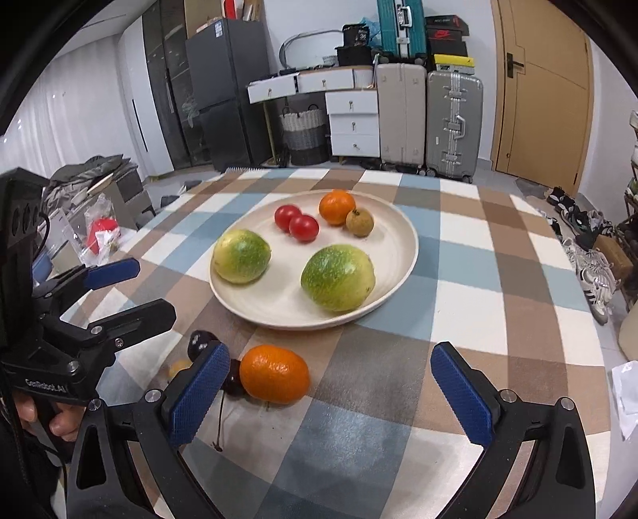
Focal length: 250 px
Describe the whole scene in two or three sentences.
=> A table with a checked cloth in blue, brown and white holds a plate of fruit, with more fruit lying on the cloth nearby. Black gripper jaws with blue pads reach in from the bottom of the view. Behind the table is a room with suitcases, white drawers, a dark fridge, a door and shoes on the floor.
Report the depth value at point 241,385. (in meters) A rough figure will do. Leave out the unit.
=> 0.14
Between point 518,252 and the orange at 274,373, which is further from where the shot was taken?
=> point 518,252
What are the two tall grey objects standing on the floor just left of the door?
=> Two suitcases
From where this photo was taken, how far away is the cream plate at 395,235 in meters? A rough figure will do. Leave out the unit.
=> 0.25
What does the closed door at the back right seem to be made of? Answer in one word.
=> Wood
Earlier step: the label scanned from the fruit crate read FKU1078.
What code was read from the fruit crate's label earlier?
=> FKU1078
